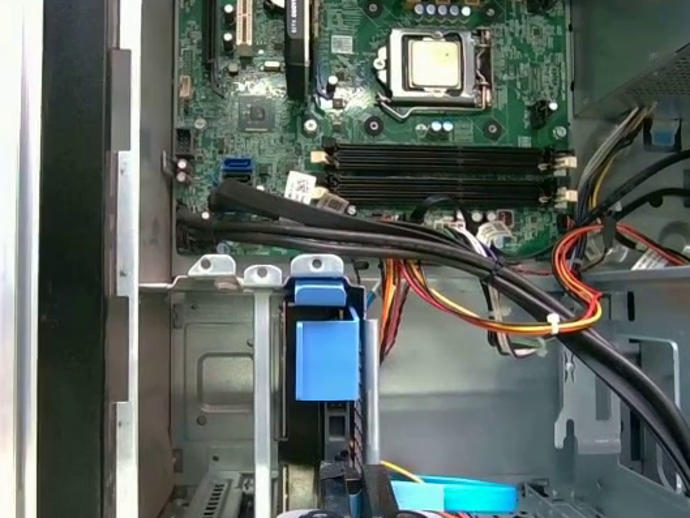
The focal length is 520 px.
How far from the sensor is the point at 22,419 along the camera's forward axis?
30.3 centimetres

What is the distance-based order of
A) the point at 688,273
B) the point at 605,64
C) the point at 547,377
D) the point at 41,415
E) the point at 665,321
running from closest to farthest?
the point at 41,415
the point at 688,273
the point at 665,321
the point at 605,64
the point at 547,377

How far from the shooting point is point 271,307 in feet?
0.577

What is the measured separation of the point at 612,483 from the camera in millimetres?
287

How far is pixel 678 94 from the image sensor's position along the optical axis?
0.312 m

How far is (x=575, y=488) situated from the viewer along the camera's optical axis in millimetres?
321

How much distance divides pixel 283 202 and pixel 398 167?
9.7 centimetres

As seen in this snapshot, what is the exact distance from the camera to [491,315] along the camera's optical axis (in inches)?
10.71

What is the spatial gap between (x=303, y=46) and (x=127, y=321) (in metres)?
0.166

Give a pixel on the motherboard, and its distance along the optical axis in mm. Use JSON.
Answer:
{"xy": [415, 80], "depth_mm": 322}

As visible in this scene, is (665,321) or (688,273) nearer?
(688,273)

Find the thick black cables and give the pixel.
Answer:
(428, 242)

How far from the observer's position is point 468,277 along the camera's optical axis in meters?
0.335

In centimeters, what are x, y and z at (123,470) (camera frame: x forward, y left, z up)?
(14.9, 6.7, -6.4)

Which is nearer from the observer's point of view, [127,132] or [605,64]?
[127,132]

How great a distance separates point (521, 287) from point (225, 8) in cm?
23.5

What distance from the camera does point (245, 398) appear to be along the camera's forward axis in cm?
31.3

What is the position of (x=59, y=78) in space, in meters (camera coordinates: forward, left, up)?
(0.149, 0.084, 0.053)

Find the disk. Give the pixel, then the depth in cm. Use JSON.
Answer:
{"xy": [326, 360], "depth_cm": 16.7}

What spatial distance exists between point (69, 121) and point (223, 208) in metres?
0.140
